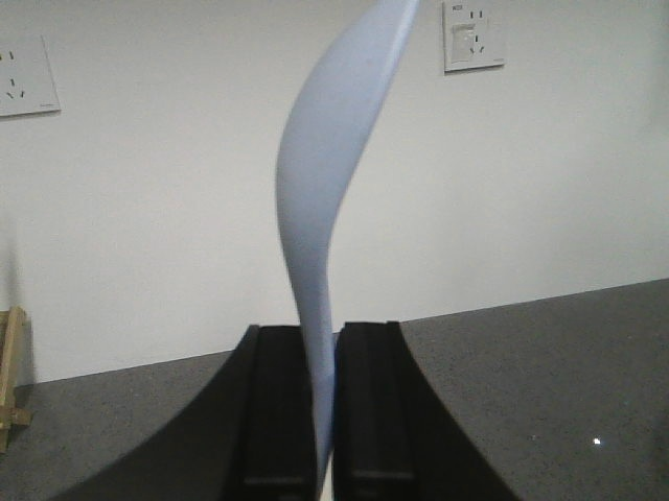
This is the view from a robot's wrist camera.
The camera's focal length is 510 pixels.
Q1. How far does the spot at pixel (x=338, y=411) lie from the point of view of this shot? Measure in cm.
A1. 9.1

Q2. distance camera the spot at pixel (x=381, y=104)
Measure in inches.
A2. 3.4

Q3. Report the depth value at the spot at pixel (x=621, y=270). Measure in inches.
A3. 32.6

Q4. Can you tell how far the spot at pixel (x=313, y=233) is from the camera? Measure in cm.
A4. 8.8

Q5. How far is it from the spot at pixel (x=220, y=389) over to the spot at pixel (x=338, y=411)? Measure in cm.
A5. 2.1

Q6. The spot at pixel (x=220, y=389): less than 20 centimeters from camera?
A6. yes

